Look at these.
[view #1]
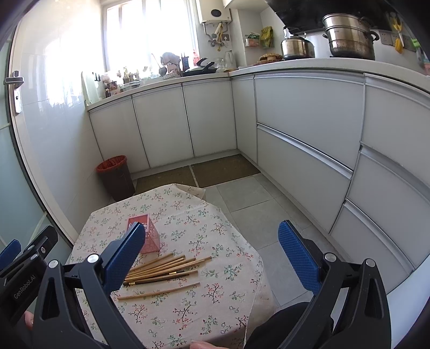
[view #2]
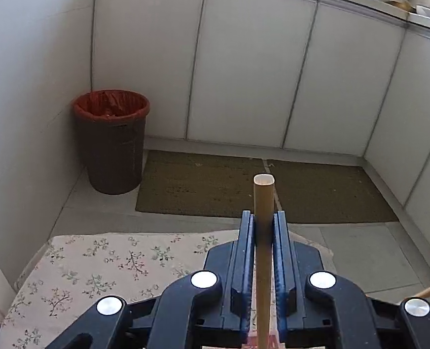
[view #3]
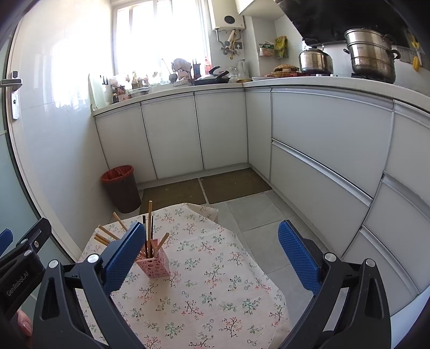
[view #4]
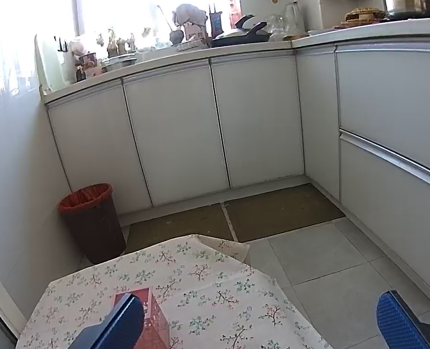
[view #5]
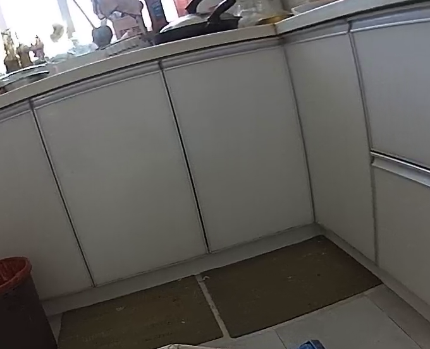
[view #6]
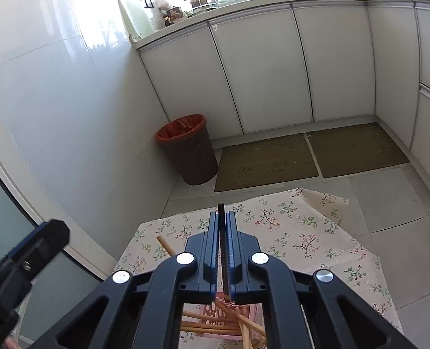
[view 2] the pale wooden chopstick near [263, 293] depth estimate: 13.6 cm
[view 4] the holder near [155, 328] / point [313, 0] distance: 179.7 cm
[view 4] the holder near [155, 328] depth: 42.6 cm
